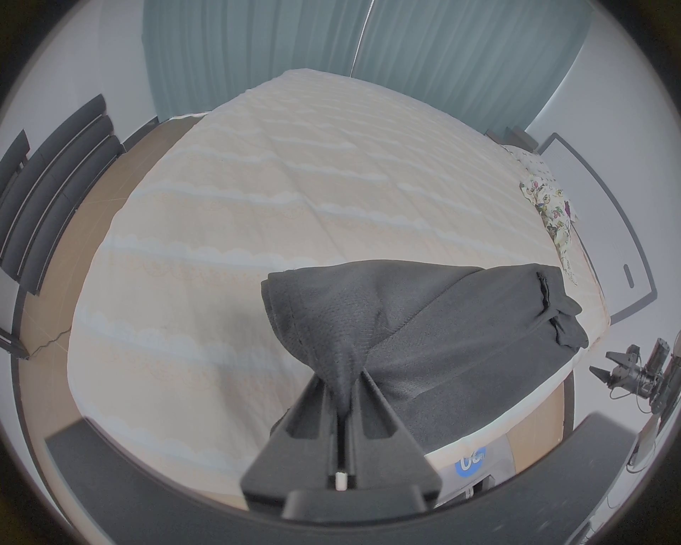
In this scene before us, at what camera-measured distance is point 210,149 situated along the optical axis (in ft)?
0.62

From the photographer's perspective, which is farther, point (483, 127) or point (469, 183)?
point (483, 127)

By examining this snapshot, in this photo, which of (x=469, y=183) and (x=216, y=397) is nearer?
(x=216, y=397)

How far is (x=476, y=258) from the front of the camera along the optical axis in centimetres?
21.3

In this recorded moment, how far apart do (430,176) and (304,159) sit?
217 mm

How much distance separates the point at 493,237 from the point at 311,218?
297 millimetres

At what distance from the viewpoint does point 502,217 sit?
30.3 cm

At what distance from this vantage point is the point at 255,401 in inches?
3.80

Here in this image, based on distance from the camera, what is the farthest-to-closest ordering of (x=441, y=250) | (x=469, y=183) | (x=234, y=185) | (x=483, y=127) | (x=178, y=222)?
(x=483, y=127)
(x=469, y=183)
(x=441, y=250)
(x=234, y=185)
(x=178, y=222)

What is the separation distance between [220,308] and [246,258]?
46mm

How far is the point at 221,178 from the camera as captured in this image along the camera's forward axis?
0.569ft

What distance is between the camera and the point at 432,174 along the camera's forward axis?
28.7cm

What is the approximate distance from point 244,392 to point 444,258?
227 mm

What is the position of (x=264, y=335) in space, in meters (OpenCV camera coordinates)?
(-0.051, 0.043, 0.118)

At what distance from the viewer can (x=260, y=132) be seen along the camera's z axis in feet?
0.77

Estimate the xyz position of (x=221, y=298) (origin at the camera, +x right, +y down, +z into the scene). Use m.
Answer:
(-0.087, 0.019, 0.121)

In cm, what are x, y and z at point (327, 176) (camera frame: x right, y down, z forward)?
(-1.5, -11.8, 21.2)

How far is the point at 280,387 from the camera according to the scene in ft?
0.34

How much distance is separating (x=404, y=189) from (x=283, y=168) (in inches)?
6.45

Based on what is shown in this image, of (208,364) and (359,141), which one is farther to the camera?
(359,141)

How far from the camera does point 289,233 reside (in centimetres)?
16.2

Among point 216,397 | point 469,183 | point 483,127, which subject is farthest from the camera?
point 483,127

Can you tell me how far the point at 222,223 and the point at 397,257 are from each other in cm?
17.1
